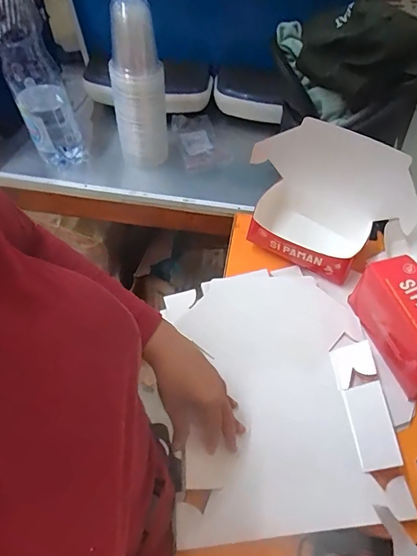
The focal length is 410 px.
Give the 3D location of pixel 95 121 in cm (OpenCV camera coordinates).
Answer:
(-24.0, -33.7, 94.4)

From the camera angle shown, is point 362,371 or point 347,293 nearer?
point 362,371

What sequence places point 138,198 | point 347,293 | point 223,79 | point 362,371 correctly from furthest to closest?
point 223,79
point 138,198
point 347,293
point 362,371

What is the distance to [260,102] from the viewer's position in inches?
33.85

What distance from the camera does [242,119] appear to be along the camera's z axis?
895mm

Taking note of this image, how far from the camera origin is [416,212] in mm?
619

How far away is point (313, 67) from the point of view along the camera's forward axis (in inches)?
25.10

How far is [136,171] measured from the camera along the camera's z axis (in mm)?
829

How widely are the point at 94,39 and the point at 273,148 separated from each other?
433 millimetres

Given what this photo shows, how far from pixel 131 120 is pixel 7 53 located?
200mm

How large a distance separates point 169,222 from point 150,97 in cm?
22.4

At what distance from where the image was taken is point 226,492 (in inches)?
19.45

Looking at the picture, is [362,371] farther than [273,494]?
Yes

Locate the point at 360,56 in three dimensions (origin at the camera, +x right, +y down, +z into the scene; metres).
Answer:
(0.211, -0.302, 0.563)

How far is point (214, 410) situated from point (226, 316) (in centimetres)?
18.4

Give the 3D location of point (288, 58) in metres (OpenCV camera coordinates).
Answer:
(0.134, -0.359, 0.688)

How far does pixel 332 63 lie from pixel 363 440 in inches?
20.93

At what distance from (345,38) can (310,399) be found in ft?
1.68

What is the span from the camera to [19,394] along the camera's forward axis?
244 mm

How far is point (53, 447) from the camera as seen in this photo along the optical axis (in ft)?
0.80

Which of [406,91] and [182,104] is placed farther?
[182,104]

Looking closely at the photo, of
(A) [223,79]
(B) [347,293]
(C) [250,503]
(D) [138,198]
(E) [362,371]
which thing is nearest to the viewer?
(C) [250,503]

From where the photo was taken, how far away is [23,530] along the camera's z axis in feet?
0.71
